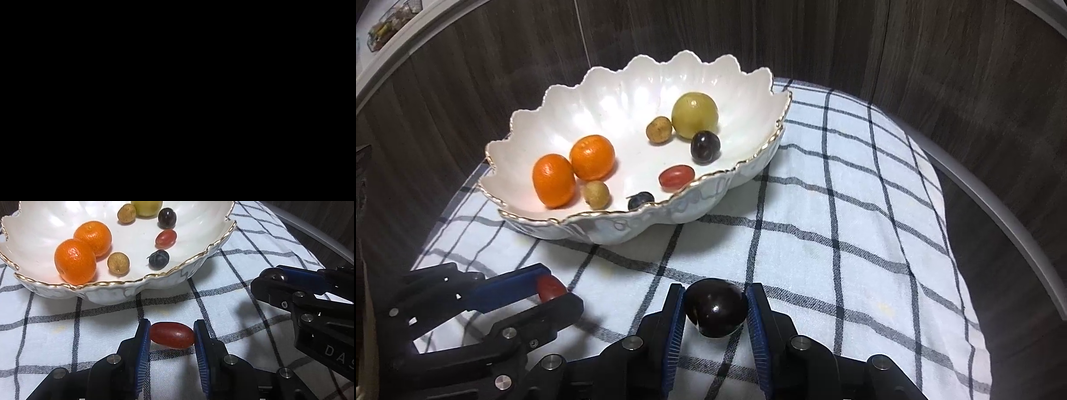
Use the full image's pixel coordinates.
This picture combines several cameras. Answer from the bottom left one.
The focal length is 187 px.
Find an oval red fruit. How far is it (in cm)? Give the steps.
Pixel: (172, 335)
Endpoints: (172, 321), (172, 348)
Span in pixels = 348 - 321 = 27 px
Physical span ≈ 1.7 cm
Depth = focal length * physical span / span in pixels = 187 * 1.7 / 27 = 11.8 cm
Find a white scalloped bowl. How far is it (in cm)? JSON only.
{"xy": [68, 204], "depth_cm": 24.6}
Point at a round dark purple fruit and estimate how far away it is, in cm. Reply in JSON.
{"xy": [277, 276], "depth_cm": 13.2}
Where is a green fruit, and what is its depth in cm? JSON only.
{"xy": [146, 202], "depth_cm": 24.1}
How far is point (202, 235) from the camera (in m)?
0.21
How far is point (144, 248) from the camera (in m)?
0.22
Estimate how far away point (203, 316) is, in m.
0.17
